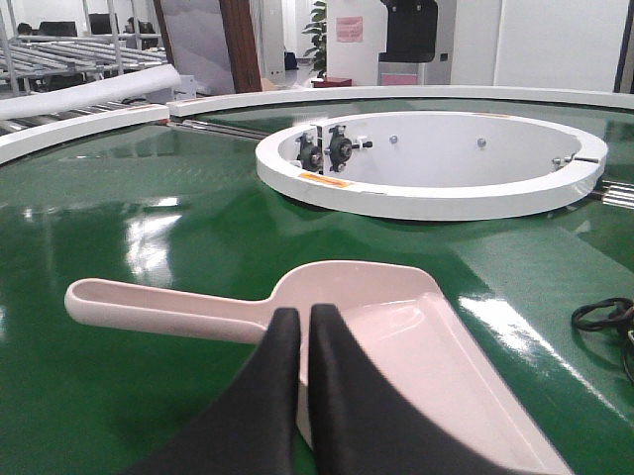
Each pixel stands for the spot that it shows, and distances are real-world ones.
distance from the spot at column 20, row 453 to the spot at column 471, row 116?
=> Approximately 105 cm
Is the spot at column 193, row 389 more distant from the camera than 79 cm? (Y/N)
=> N
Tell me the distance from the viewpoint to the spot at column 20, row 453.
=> Approximately 30 cm
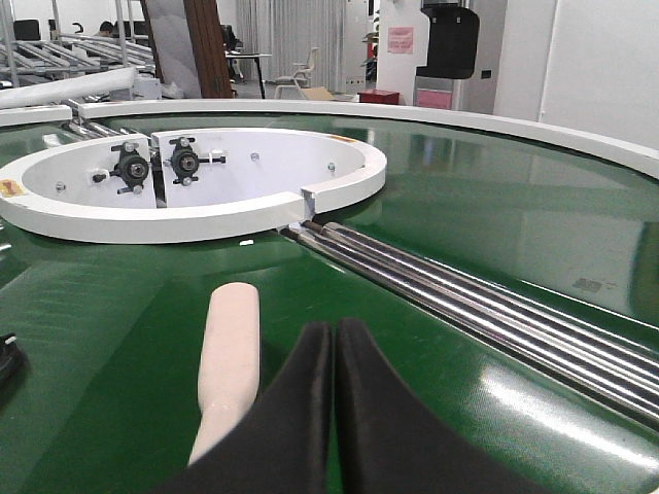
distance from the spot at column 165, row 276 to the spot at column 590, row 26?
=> Approximately 334 cm
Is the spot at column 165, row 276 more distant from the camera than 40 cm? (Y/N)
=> Y
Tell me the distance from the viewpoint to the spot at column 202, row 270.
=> Approximately 57 cm
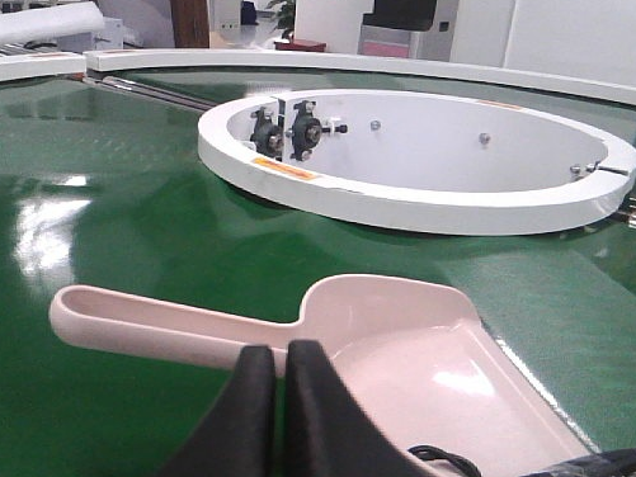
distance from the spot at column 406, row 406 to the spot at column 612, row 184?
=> Approximately 47 cm
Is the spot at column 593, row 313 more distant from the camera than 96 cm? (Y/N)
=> N
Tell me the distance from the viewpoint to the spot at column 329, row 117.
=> Approximately 112 cm
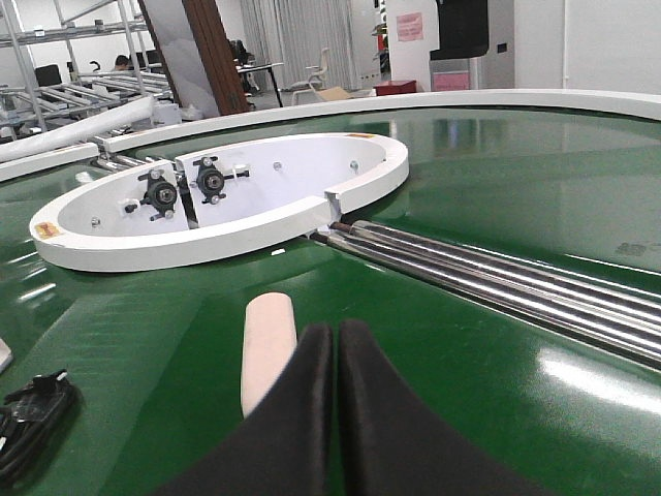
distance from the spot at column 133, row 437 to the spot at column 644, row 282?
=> Approximately 45 cm
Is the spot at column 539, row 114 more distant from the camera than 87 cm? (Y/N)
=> Y
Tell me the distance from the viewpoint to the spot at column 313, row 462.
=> Approximately 7 cm
